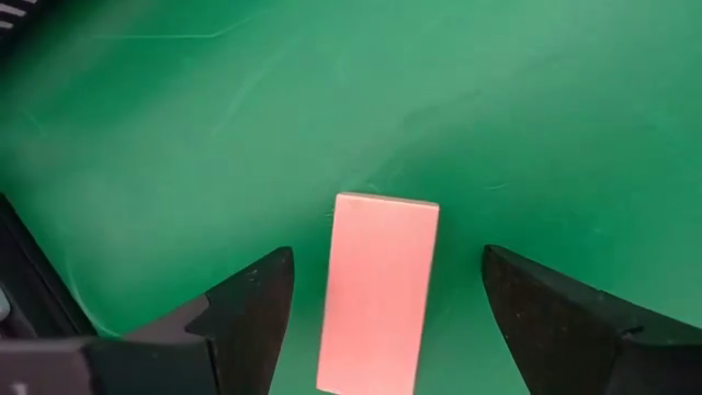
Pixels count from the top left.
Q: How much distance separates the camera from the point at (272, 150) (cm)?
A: Maybe 12.2 cm.
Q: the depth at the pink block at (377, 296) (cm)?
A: The pink block at (377, 296) sits about 10.3 cm away.
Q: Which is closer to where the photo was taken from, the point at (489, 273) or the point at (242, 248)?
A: Looks like the point at (489, 273).
